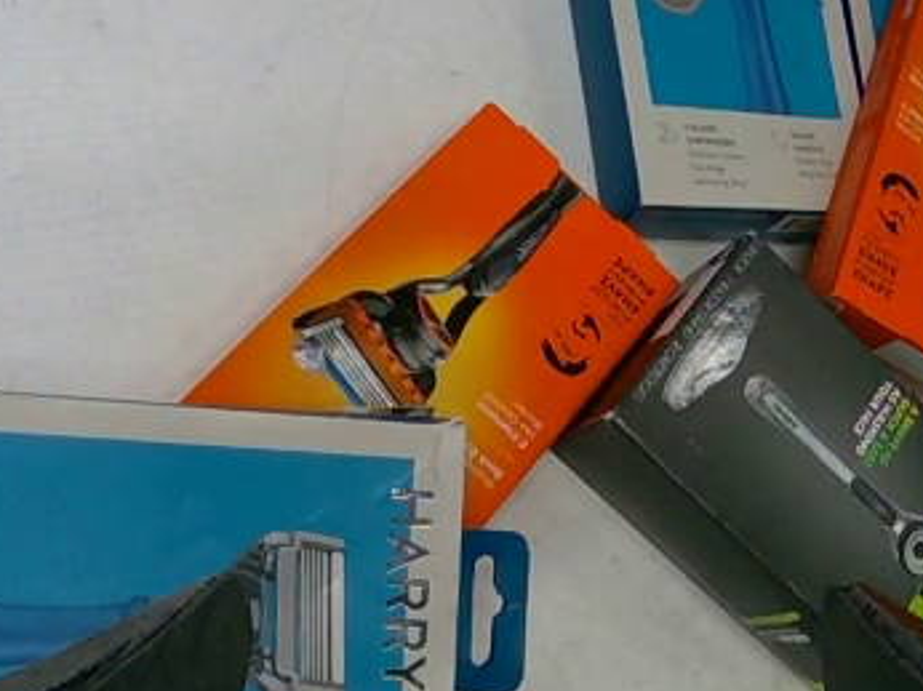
Input: How far ahead of your fingertips is the black pack located at (820, 454), counting only the way the gripper faces? Use cm.
Output: 16.4 cm.
Input: The gripper needs to line up with the black pack located at (820, 454); what side-to-side move does that take? Use cm.
Output: 9.0 cm right.
